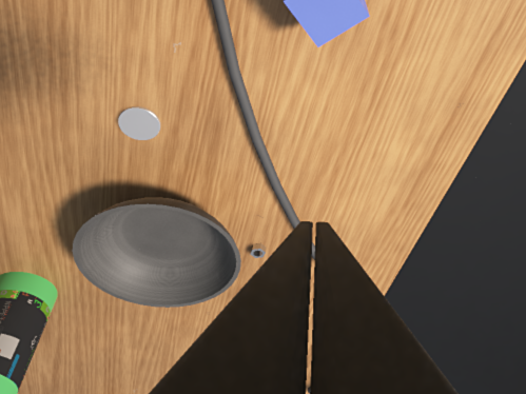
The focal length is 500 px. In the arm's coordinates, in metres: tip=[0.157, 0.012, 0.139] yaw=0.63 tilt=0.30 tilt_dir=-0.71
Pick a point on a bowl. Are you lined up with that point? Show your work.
Bowl: at (157, 253)
Going straight down, the gripper lands at: (302, 14)
Gap right in the image ≈ -0.100 m
Gap up in the image ≈ -0.177 m
Image right, in the arm's axes = (cos(yaw), sin(yaw)) = (cos(0.63), sin(0.63)) = (0.808, 0.589)
Image up, in the arm's axes = (-sin(yaw), cos(yaw)) = (-0.589, 0.808)
Move = gap right × image right + gap up × image up = -0.100 × (0.808, 0.589) + (-0.177) × (-0.589, 0.808) = (0.023, -0.202) m
Target = tip + move = (0.157, 0.012) + (0.023, -0.202) = (0.180, -0.190) m
Length of the move = √(0.023² + (-0.202)²) = 0.203 m
Lined up (within 0.02 m)? 0.203 ≥ 0.02, so no
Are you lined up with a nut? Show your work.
Nut: at (257, 250)
Going straight down, the gripper lands at: (302, 14)
Gap right in the image ≈ -0.031 m
Gap up in the image ≈ -0.174 m
Image right, in the arm's axes = (cos(yaw), sin(yaw)) = (cos(0.63), sin(0.63)) = (0.808, 0.589)
Image up, in the arm's axes = (-sin(yaw), cos(yaw)) = (-0.589, 0.808)
Move = gap right × image right + gap up × image up = -0.031 × (0.808, 0.589) + (-0.174) × (-0.589, 0.808) = (0.077, -0.159) m
Target = tip + move = (0.157, 0.012) + (0.077, -0.159) = (0.234, -0.147) m
Length of the move = √(0.077² + (-0.159)²) = 0.177 m
Lined up (within 0.02 m)? 0.177 ≥ 0.02, so no
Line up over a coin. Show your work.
Coin: at (139, 123)
Going straight down, the gripper lands at: (302, 14)
Gap right in the image ≈ -0.091 m
Gap up in the image ≈ -0.066 m
Image right, in the arm's axes = (cos(yaw), sin(yaw)) = (cos(0.63), sin(0.63)) = (0.808, 0.589)
Image up, in the arm's axes = (-sin(yaw), cos(yaw)) = (-0.589, 0.808)
Move = gap right × image right + gap up × image up = -0.091 × (0.808, 0.589) + (-0.066) × (-0.589, 0.808) = (-0.035, -0.107) m
Target = tip + move = (0.157, 0.012) + (-0.035, -0.107) = (0.122, -0.095) m
Length of the move = √((-0.035)² + (-0.107)²) = 0.113 m
Lined up before moving (within 0.02 m)? 0.113 ≥ 0.02, so no
